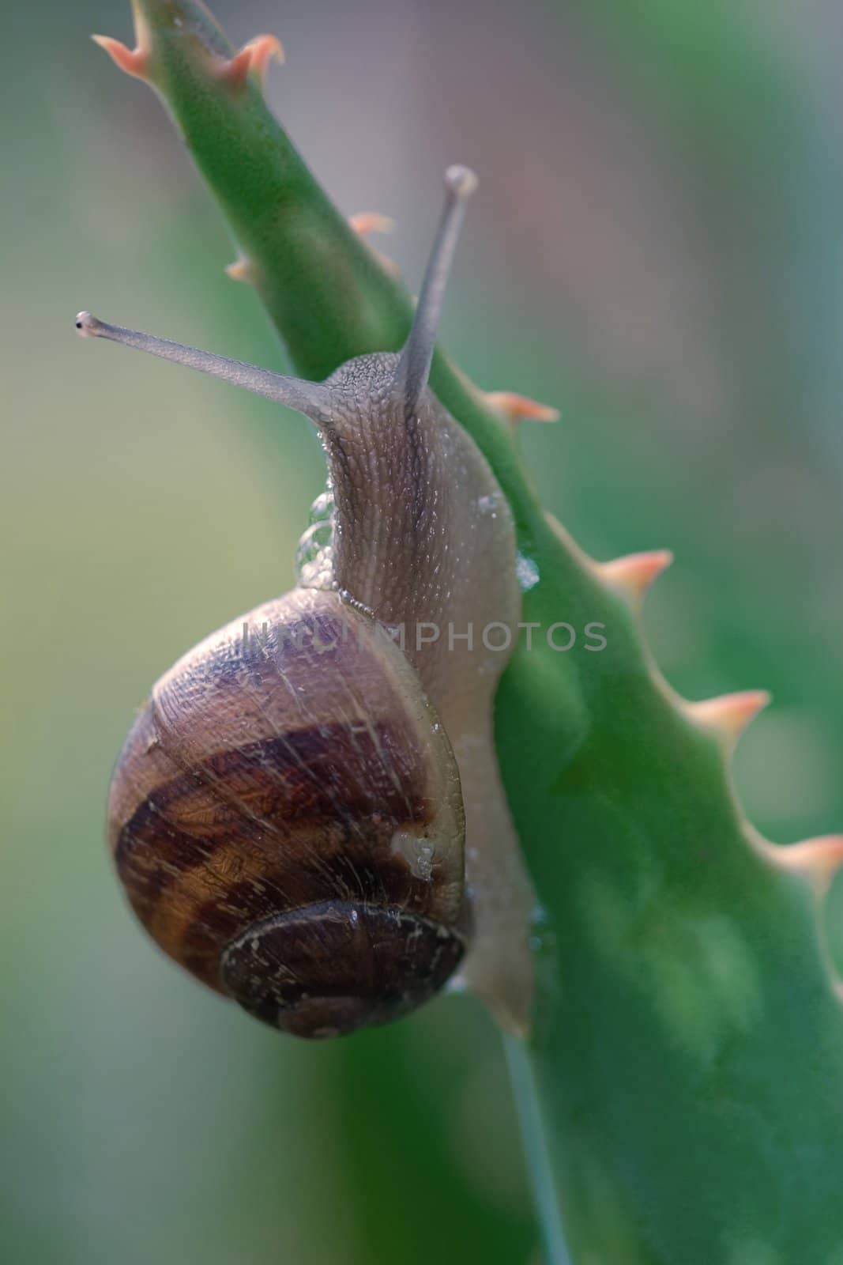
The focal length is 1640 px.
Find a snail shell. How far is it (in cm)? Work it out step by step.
Pixel: (295, 820)
Opposite edges: (253, 611), (340, 1032)
Apparent span = √((340 − 253)² + (1032 − 611)²) = 430 px
Physical span ≈ 2.7 cm
Depth = focal length × physical span ÷ apparent span = 1640 × 2.7 ÷ 430 = 10.3 cm
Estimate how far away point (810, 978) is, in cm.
9.2
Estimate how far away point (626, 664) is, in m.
0.092
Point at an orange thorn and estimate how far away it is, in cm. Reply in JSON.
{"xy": [729, 712], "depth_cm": 9.3}
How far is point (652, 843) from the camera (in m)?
0.093
